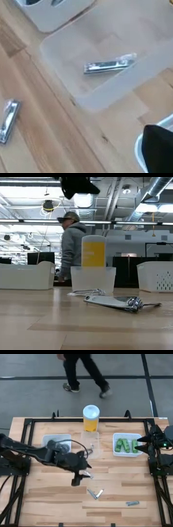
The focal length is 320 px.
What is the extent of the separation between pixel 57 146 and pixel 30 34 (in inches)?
9.25

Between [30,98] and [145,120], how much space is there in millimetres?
183

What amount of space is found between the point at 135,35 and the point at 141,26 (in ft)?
0.062

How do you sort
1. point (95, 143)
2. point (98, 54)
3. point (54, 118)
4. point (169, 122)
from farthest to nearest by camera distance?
point (98, 54) > point (54, 118) > point (95, 143) > point (169, 122)

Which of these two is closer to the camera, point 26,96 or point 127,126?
point 127,126

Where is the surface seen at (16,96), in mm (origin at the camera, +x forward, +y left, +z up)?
(521, 120, -17)

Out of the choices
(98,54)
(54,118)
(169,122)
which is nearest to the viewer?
(169,122)

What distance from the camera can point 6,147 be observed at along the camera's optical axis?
47.5 cm

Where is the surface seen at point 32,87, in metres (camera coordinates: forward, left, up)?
(0.524, 0.092, -0.001)

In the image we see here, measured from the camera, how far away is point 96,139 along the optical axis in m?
0.452

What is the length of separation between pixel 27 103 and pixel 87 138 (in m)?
0.119

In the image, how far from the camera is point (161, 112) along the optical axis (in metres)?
0.451

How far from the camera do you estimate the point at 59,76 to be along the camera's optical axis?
518mm

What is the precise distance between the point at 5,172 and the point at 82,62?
213 millimetres

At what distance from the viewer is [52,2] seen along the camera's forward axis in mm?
524

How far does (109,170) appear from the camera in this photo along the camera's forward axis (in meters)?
0.425

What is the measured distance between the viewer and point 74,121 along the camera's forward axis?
18.61 inches

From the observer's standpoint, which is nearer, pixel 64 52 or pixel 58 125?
pixel 58 125

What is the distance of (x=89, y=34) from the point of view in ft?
1.809

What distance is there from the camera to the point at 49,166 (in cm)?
44.4

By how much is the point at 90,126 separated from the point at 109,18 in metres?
0.202

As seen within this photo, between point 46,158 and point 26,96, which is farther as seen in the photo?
point 26,96

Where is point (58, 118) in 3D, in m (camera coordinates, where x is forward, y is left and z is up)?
(0.482, 0.044, -0.048)
